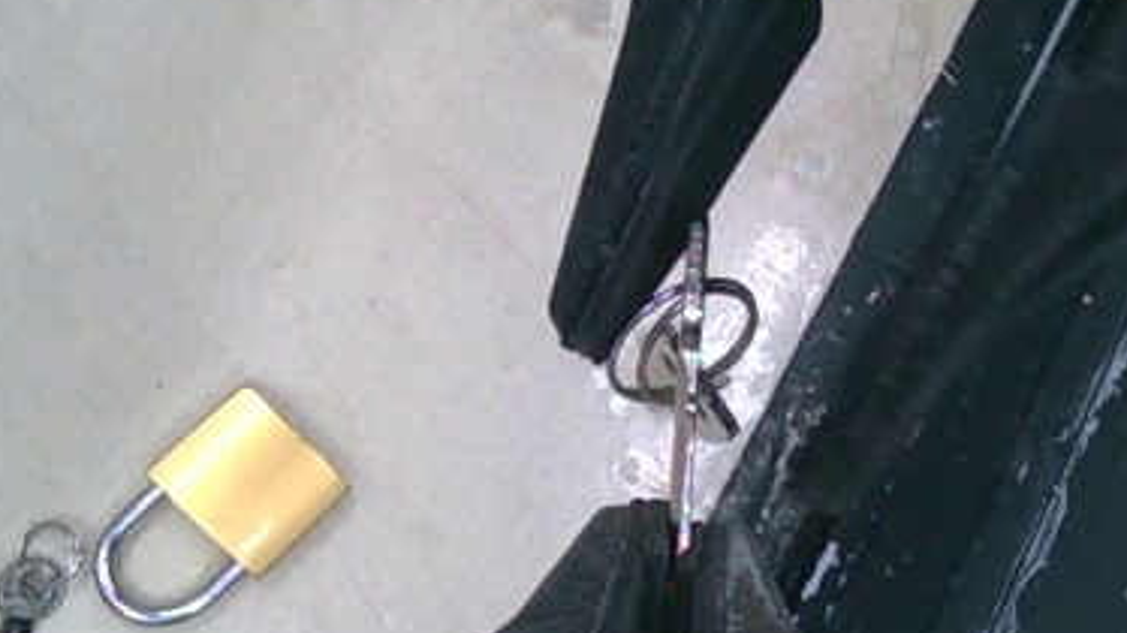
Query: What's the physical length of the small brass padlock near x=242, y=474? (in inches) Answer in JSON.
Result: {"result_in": 2.3}
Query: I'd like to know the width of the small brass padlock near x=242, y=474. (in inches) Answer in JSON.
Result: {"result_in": 1.4}
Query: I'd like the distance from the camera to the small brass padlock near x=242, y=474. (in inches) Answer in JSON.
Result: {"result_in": 12.1}
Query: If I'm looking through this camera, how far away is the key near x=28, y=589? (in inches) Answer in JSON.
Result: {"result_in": 11.6}
